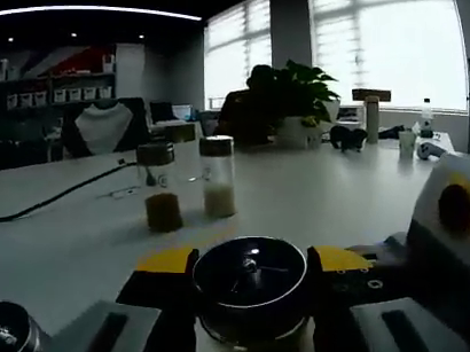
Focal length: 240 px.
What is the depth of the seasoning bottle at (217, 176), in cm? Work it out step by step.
True span ≈ 4.8 cm
Edge pixels: (203, 177), (234, 176)
Span in pixels = sqrt((234 - 203)^2 + (177 - 176)^2) = 31 px
Distance = focal length * true span / span in pixels = 240 * 4.8 / 31 = 37.2 cm
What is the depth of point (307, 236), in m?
0.297
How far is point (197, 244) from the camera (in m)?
0.281
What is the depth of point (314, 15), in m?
2.599
